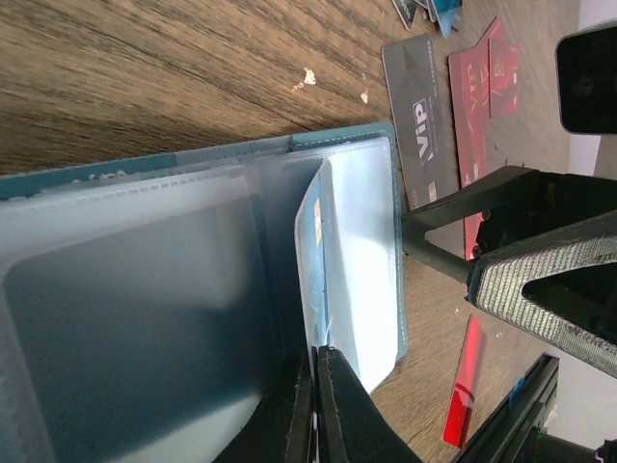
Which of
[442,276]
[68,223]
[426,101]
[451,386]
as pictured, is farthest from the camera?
[451,386]

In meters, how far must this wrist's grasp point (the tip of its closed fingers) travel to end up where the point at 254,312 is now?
0.022

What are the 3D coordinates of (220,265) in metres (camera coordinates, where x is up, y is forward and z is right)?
(-0.007, 0.090, -0.022)

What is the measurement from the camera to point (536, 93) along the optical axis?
0.396 metres

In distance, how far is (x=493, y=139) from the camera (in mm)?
283

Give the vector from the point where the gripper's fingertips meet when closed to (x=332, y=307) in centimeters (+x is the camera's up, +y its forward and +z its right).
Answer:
(1.1, 2.8, 0.6)

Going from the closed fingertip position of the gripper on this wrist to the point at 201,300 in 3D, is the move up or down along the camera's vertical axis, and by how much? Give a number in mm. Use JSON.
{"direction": "up", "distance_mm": 20}

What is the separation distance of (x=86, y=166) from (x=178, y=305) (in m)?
0.033

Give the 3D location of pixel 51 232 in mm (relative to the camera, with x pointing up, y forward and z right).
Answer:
(0, 64, -45)

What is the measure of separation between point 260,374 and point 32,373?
2.12 inches

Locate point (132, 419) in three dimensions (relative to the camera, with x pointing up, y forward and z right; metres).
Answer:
(-0.037, 0.076, -0.036)

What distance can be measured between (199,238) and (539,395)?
0.610 meters

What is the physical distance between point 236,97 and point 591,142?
761mm

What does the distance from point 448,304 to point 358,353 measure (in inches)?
4.41

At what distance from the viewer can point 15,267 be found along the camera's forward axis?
6.0 centimetres

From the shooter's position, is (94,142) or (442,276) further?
(442,276)

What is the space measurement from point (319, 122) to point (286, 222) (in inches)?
1.61

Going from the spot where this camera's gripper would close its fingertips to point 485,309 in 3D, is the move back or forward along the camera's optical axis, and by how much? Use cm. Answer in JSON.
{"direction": "forward", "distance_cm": 2.2}

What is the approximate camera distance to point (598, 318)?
14.2 centimetres

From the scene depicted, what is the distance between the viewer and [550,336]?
0.397ft

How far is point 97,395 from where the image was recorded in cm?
7.0

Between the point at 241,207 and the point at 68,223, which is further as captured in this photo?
the point at 241,207

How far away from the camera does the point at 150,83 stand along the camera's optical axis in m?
0.081

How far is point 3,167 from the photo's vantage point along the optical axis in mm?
63

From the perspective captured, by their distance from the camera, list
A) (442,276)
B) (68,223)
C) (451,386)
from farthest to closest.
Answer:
(451,386), (442,276), (68,223)

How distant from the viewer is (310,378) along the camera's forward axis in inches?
3.17

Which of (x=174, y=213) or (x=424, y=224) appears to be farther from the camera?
(x=424, y=224)
